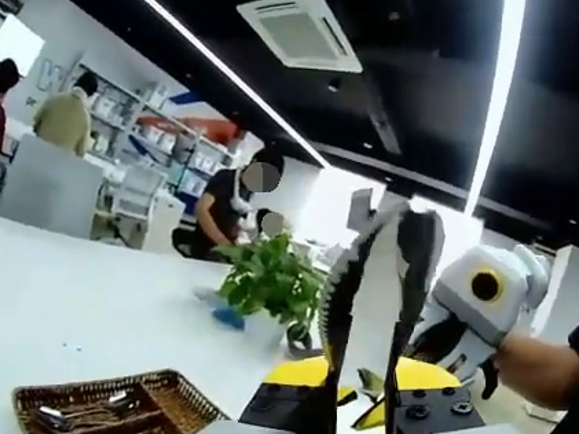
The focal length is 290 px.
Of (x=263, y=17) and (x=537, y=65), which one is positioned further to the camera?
(x=263, y=17)

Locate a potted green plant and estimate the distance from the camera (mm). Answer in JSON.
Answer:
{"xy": [272, 278], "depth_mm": 805}

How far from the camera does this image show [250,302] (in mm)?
818

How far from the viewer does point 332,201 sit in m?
6.12

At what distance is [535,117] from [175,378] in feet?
9.79

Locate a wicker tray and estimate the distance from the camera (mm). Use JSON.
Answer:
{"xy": [190, 393], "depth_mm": 458}

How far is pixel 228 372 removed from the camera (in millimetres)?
636

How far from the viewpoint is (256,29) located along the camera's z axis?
2236mm

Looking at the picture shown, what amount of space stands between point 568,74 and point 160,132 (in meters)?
5.92

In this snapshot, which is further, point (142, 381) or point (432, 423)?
point (142, 381)

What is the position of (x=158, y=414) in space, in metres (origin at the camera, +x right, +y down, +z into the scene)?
(-0.234, 0.303, 0.355)

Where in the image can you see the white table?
[59,313]

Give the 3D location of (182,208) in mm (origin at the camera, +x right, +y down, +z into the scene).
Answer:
(-1240, -99, 3177)

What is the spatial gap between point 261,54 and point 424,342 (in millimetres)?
3945

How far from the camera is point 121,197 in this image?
8.063 ft

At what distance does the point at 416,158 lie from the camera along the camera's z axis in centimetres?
419.9

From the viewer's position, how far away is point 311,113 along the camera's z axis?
15.664 feet

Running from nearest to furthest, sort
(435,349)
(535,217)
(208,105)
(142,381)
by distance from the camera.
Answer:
(435,349) < (142,381) < (535,217) < (208,105)

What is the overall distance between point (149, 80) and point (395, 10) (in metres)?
4.70

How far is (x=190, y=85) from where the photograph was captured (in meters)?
5.22
